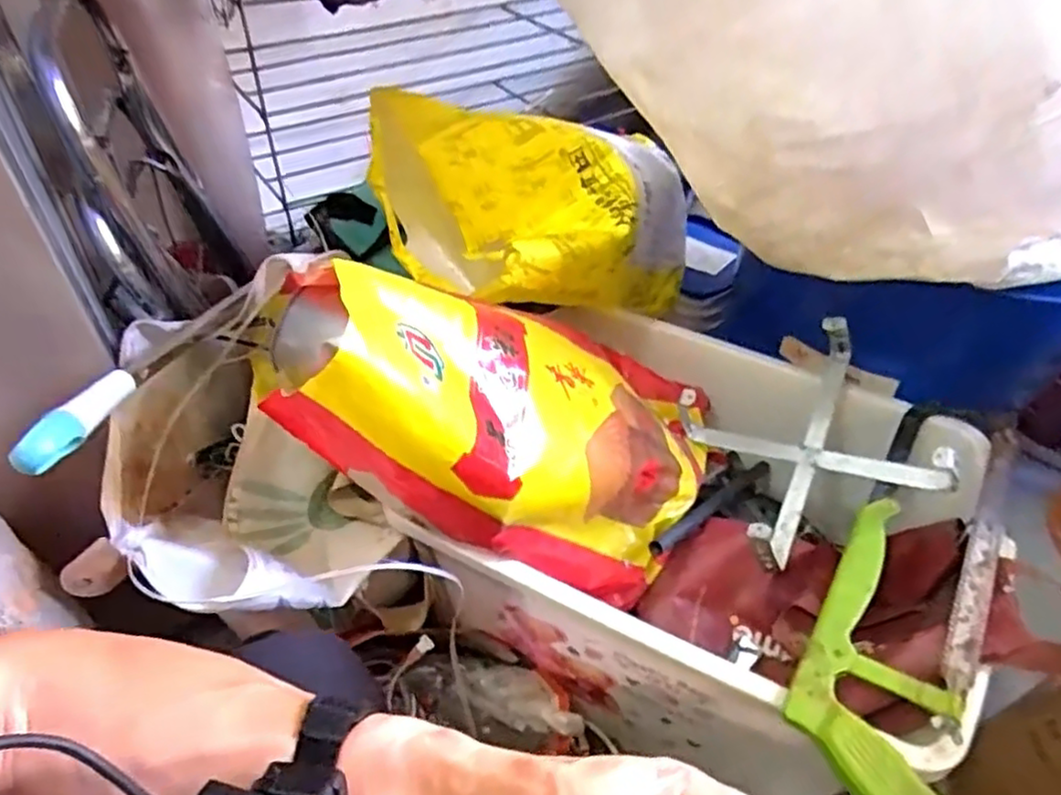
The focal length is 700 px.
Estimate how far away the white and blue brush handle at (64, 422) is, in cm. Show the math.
Endpoints: (17, 471), (127, 372)
Real size ≈ 10.1 cm
Apparent size = √((127 - 17)² + (471 - 372)²) = 148 px
Depth = focal length × real size / apparent size = 700 × 10.1 / 148 = 47.8 cm
